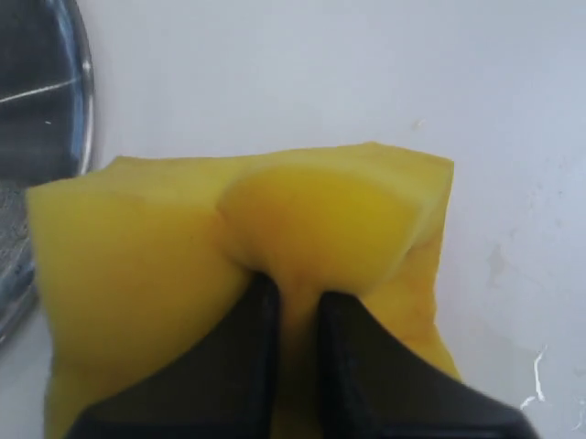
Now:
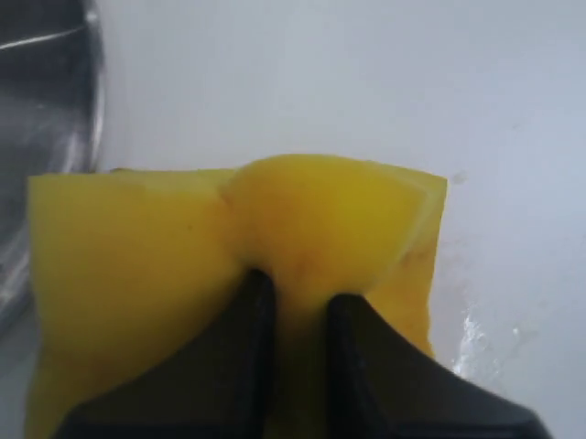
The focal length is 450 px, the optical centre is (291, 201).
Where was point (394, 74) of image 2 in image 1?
[349, 47]
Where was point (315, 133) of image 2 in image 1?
[284, 112]
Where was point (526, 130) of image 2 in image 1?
[481, 76]
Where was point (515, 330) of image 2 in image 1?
[499, 269]
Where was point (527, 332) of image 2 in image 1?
[513, 270]
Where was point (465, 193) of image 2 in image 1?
[431, 144]
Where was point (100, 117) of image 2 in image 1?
[97, 126]
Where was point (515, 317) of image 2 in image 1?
[498, 256]
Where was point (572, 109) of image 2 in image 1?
[525, 49]
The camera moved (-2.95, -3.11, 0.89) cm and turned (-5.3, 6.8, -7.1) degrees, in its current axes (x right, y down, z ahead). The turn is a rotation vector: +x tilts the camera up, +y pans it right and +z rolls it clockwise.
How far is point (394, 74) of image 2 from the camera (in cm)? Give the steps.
In image 1: (349, 47)
Lens distortion: small
Without the rotation = (349, 47) rotated by (5.3, -6.8, 7.1) degrees = (318, 6)
Parallax in x = 318 - 394 = -76 px
Pixels from centre = 318 - 291 = 27 px
Depth = (focal length · move right - pixels from centre · move ahead) / parallax = (450 · (-2.95) - 27 · 0.89) / (-76) = (-1327.5 - 24.03) / (-76) = -1351.53 / (-76) = 17.8 cm
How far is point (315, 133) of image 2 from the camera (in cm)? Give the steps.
In image 1: (284, 112)
Lens distortion: small
Without the rotation = (284, 112) rotated by (5.3, -6.8, 7.1) degrees = (244, 63)
Parallax in x = 244 - 315 = -71 px
Pixels from centre = 244 - 291 = -47 px
Depth = (focal length · move right - pixels from centre · move ahead) / parallax = (450 · (-2.95) - (-47) · 0.89) / (-71) = (-1327.5 - (-41.83)) / (-71) = -1285.67 / (-71) = 18.1 cm
